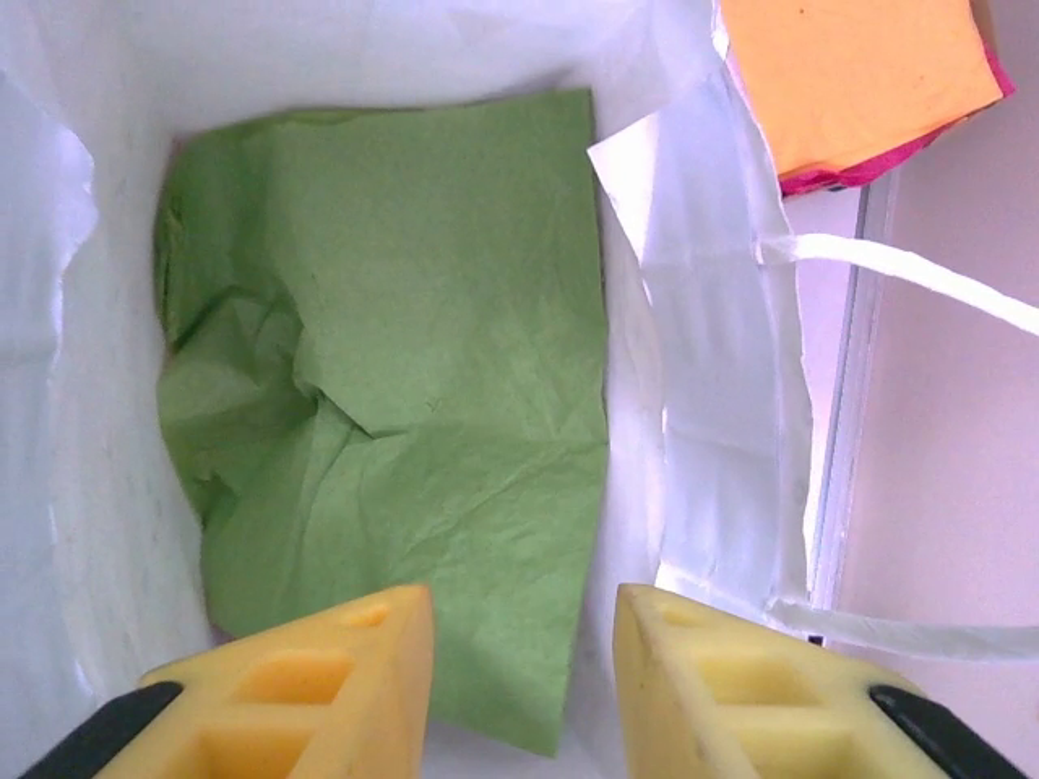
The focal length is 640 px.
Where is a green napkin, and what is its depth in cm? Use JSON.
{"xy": [380, 284], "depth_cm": 20.2}
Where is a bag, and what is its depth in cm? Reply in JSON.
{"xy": [708, 409], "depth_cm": 15.0}
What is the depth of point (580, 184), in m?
0.184
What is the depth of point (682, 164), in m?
0.141
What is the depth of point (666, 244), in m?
0.154
